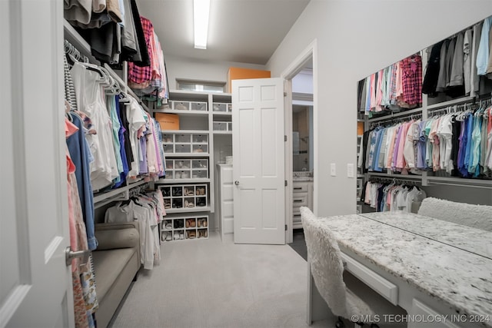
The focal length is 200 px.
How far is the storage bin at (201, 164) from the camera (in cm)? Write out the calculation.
Edges: (191, 164), (208, 164)
Real span ~ 26.0 cm
Span in pixels = 208 - 191 = 17 px
Distance = focal length * real span / span in pixels = 200 * 26.0 / 17 = 305.9 cm
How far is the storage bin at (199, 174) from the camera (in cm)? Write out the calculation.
Edges: (191, 174), (208, 174)
Real span ~ 25.8 cm
Span in pixels = 208 - 191 = 17 px
Distance = focal length * real span / span in pixels = 200 * 25.8 / 17 = 303.5 cm
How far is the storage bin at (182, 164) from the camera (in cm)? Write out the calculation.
Edges: (174, 164), (190, 164)
Real span ~ 24.1 cm
Span in pixels = 190 - 174 = 16 px
Distance = focal length * real span / span in pixels = 200 * 24.1 / 16 = 301.2 cm
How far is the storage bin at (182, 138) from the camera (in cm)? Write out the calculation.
Edges: (175, 138), (190, 138)
Real span ~ 23.9 cm
Span in pixels = 190 - 175 = 15 px
Distance = focal length * real span / span in pixels = 200 * 23.9 / 15 = 318.7 cm
